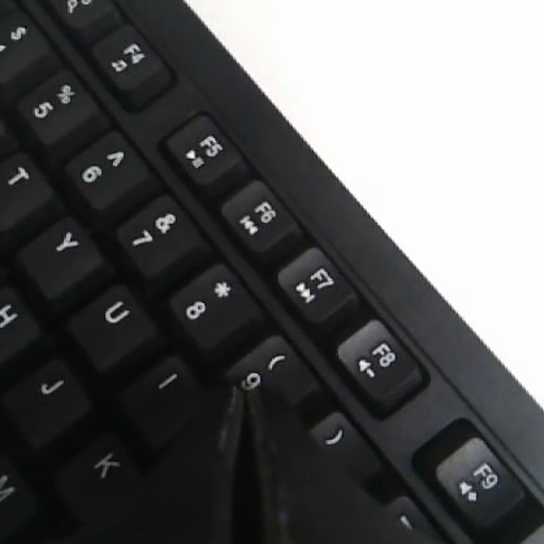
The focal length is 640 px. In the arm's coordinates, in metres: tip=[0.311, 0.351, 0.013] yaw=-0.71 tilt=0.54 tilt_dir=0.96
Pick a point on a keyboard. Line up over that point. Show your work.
Keyboard: pixel (82, 233)
Where the gripper would land: (244, 465)
Error right in the picture ~ -0.035 m
Error up in the picture ~ 0.047 m
Picture right, in the arm's axes = (cos(yaw), sin(yaw)) = (cos(-0.71), sin(-0.71)) = (0.758, -0.652)
Picture up, in the arm's axes = (-sin(yaw), cos(yaw)) = (0.652, 0.758)
Move = error right * picture right + error up * picture up = -0.035 * (0.758, -0.652) + 0.047 * (0.652, 0.758) = (0.004, 0.058) m
Goal = tip + move = (0.311, 0.351) + (0.004, 0.058) = (0.315, 0.409) m
Length of the move = sqrt(0.004**2 + 0.058**2) = 0.058 m
Lined up before the move (within 0.02 m)? 0.058 >= 0.02, so no
